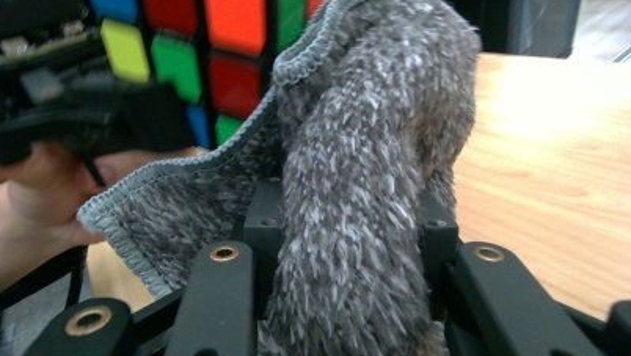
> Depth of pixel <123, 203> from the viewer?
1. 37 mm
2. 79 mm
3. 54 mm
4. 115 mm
4.
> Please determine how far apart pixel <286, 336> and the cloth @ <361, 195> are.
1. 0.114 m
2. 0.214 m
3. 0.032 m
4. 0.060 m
3.
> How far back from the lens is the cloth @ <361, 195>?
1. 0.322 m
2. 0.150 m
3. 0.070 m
3.
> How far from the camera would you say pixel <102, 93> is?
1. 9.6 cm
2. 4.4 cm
1.
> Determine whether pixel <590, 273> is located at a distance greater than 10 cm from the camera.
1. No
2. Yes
2.
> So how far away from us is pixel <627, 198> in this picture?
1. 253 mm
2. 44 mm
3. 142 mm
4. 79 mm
1.
